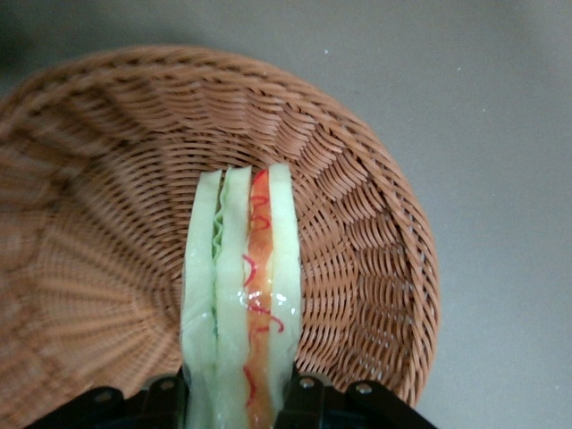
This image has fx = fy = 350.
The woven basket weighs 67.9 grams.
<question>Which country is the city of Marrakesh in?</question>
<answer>Morocco</answer>
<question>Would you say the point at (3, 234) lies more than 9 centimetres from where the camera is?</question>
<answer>yes</answer>
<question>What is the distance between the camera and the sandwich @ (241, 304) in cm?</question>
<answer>12.6 centimetres</answer>
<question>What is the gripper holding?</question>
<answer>A toy-like sandwich or hot dog</answer>
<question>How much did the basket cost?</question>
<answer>Can't tell from the photo</answer>
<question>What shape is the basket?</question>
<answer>The basket is round.</answer>
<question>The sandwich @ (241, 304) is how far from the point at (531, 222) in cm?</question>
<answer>24.1 centimetres</answer>
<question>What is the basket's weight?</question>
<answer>The basket weighs 67.9 grams.</answer>
